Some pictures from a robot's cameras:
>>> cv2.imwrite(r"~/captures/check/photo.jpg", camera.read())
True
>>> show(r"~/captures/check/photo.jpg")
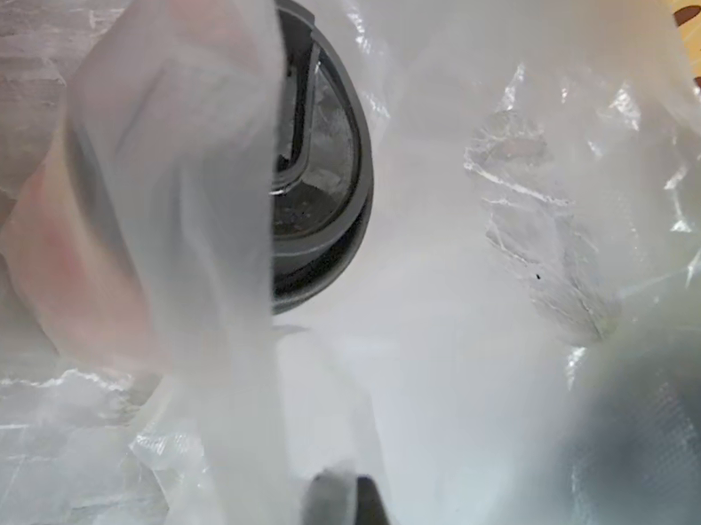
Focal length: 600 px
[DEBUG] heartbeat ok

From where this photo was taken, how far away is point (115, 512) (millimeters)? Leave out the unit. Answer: 282
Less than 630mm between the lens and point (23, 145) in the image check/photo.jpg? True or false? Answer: true
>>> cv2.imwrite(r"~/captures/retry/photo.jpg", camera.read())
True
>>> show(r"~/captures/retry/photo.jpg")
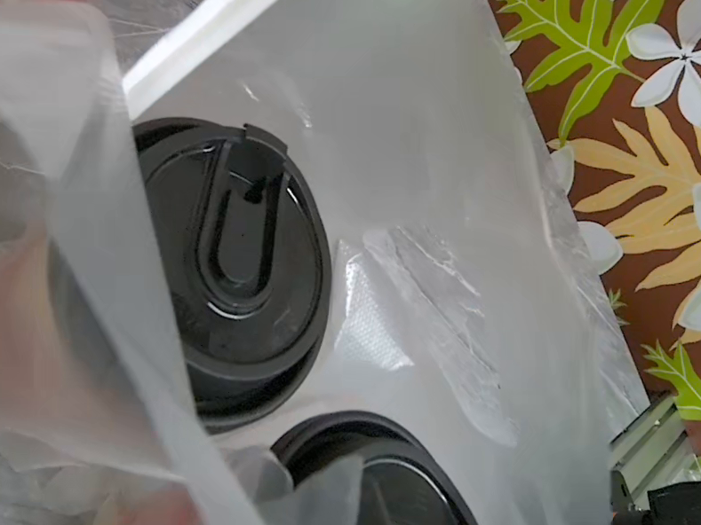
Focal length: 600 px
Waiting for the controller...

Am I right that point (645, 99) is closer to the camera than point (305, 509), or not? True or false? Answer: false
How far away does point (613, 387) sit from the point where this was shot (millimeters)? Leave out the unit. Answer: 695
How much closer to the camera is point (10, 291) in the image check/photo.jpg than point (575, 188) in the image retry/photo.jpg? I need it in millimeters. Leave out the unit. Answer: 548
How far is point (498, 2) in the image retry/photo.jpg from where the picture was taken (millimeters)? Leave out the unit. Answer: 858
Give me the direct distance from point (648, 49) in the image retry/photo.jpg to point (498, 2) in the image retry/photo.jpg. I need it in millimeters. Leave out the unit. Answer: 231
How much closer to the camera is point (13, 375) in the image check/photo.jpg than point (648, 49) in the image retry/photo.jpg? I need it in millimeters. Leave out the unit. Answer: 457
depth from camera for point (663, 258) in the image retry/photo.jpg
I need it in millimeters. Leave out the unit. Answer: 756
